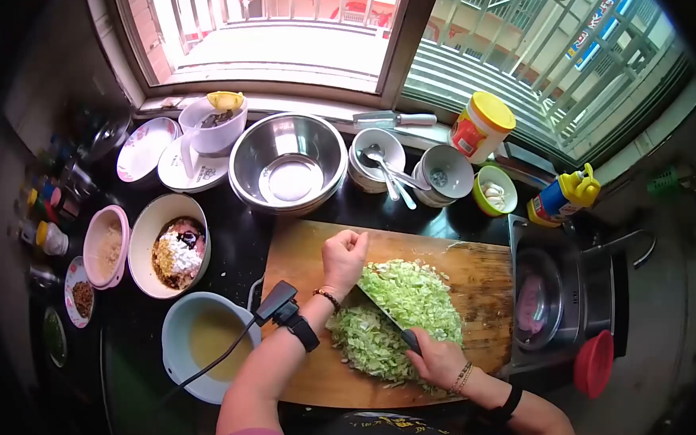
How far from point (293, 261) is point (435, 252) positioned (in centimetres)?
28.4

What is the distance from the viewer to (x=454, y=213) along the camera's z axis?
0.558m

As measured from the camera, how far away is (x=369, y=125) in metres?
0.486

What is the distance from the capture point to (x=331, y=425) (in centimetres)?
27.2

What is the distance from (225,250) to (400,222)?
0.418m

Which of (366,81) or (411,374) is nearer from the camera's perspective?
(411,374)

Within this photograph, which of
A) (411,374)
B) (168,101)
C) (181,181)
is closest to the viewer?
(411,374)

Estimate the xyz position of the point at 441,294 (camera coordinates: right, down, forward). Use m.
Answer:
(0.178, 0.146, 0.427)

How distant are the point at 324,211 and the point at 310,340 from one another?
0.349 m

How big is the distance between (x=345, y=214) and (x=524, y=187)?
596 millimetres

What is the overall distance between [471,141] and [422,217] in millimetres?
233

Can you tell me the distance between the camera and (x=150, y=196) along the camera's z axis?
1.326 ft

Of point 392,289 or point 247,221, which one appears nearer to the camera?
point 392,289

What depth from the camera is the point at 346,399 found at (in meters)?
0.351

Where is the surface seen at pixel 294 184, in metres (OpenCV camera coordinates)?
(-0.121, -0.075, 0.540)

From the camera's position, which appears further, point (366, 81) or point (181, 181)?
point (366, 81)

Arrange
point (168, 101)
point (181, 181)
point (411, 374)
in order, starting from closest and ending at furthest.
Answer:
1. point (411, 374)
2. point (181, 181)
3. point (168, 101)

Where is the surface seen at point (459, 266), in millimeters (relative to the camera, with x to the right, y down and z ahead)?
(237, 104, 472)

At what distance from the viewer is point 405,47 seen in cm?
35.9

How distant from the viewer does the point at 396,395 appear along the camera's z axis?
36.0 cm

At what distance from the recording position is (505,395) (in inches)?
8.75

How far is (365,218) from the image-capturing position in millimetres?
597

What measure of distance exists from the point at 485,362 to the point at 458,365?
0.194m
